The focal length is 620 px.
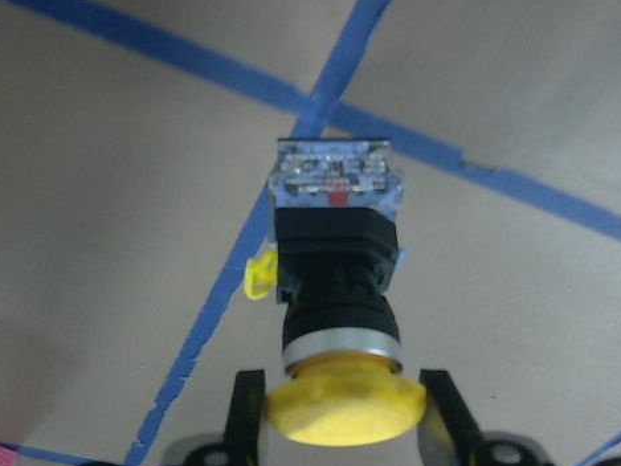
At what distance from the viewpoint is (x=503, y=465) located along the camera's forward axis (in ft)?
0.34

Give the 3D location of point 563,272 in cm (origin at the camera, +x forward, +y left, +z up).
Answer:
(24.9, -10.1, -1.6)

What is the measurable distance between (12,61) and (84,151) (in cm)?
3.4

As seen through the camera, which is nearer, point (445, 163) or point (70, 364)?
point (445, 163)

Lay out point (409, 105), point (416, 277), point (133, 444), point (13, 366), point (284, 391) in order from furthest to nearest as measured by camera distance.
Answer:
point (133, 444) > point (13, 366) > point (416, 277) > point (409, 105) > point (284, 391)

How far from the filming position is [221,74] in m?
0.19

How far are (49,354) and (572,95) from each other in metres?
0.23

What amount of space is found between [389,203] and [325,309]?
0.122 feet

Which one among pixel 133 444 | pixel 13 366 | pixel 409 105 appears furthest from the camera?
pixel 133 444

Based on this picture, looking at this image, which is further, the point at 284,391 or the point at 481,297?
the point at 481,297

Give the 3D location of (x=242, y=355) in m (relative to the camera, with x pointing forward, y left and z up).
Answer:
(0.273, 0.030, -0.054)

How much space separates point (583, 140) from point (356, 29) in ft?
0.29

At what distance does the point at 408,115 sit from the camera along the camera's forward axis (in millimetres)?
199

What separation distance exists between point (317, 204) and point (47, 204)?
109 millimetres

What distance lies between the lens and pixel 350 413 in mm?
131

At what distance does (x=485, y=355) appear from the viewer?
0.28m

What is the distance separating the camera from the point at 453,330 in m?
0.27

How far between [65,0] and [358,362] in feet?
0.41

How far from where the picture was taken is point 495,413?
31.2 cm

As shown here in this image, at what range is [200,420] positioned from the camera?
0.998 feet

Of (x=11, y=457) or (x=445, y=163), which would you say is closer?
(x=445, y=163)

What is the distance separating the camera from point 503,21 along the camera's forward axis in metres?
0.18

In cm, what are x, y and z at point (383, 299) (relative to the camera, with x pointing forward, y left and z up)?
(14.9, -1.7, -1.6)
